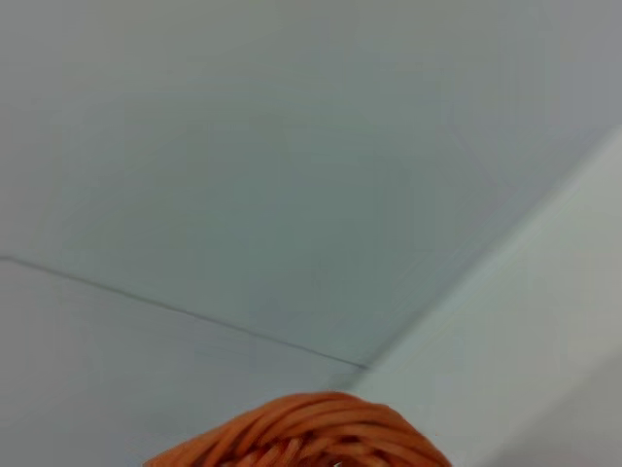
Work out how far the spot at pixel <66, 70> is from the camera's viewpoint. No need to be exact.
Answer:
41 cm.
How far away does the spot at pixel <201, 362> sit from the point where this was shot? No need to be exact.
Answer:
57 cm.
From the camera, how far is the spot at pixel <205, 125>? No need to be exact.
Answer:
42 cm.
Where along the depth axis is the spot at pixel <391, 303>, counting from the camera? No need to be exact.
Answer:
50 cm.
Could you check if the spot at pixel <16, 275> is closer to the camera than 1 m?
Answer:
Yep.
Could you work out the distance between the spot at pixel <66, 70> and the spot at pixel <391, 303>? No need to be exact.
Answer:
31 cm.
